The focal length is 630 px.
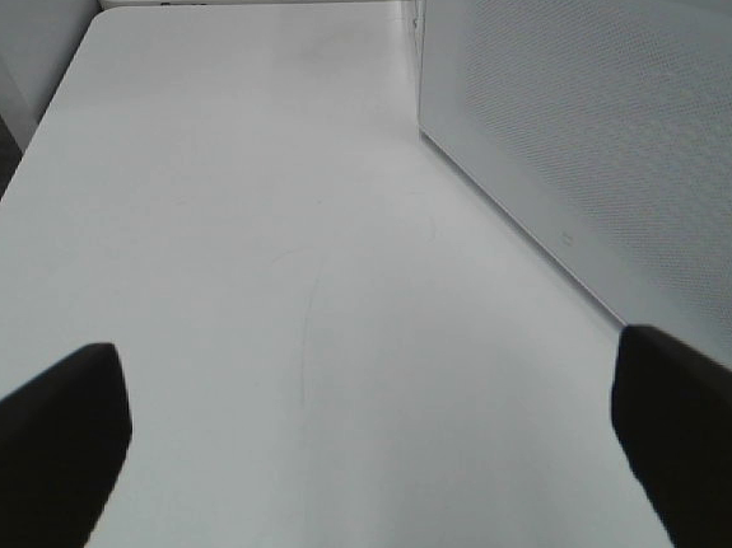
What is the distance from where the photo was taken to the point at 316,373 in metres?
0.405

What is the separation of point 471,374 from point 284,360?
0.394ft

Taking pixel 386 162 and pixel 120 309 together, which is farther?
pixel 386 162

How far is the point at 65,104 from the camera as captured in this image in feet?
1.916

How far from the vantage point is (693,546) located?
0.331ft

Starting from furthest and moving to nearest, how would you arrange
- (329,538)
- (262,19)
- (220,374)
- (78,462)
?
1. (262,19)
2. (220,374)
3. (329,538)
4. (78,462)

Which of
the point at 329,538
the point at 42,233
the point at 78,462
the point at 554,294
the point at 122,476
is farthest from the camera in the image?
the point at 42,233

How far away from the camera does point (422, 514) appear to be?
35.0 centimetres

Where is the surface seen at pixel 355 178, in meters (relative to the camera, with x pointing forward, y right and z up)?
(0.512, -0.008, 0.079)

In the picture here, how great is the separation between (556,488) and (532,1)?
27.2 centimetres

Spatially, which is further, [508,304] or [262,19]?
[262,19]

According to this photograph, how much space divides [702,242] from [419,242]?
0.650 ft

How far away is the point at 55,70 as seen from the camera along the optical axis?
0.616m

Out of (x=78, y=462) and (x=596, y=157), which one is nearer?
(x=78, y=462)

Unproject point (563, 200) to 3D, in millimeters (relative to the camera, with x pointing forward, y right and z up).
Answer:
(404, 127, 48)

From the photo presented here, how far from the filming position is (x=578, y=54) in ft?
1.095

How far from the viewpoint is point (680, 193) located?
31.6 centimetres

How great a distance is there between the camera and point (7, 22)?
53.1cm

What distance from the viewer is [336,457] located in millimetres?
371

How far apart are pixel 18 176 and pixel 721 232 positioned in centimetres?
51.5

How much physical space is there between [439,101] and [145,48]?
336mm

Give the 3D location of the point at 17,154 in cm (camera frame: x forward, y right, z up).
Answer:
(60.9, -33.6, 11.6)

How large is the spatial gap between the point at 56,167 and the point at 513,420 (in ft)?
1.373
